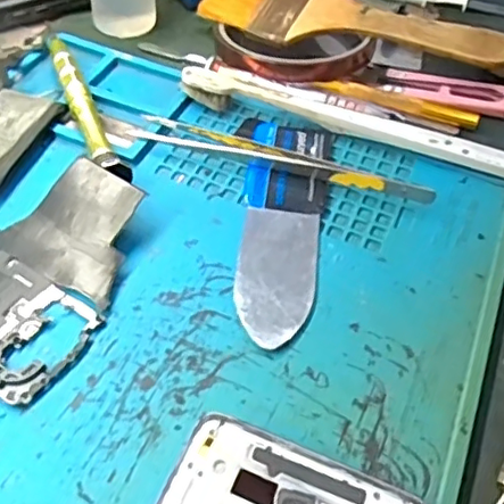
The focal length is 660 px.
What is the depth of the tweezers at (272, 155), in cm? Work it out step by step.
Edges: (100, 119), (433, 191)
Real span across the line of sight: about 14.9 cm
Apparent span = sqrt((433 - 100)^2 + (191 - 119)^2) = 341 px
Depth = focal length * real span / apparent span = 660 * 14.9 / 341 = 28.8 cm
